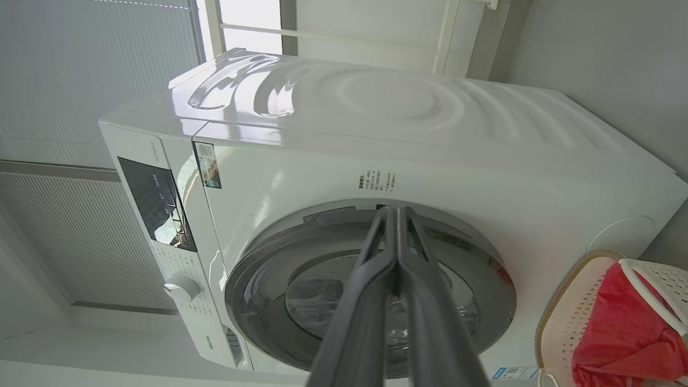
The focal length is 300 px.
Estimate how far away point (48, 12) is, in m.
1.275
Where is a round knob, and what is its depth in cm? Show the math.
Pixel: (182, 288)
Edges: (168, 279), (193, 298)
Span in the image = √((193 − 168)² + (298 − 279)²) = 31 px
True span ≈ 5.6 cm
Distance = focal length × true span ÷ span in the image = 300 × 5.6 ÷ 31 = 54.2 cm
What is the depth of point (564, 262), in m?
0.473
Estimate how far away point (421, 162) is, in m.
0.384
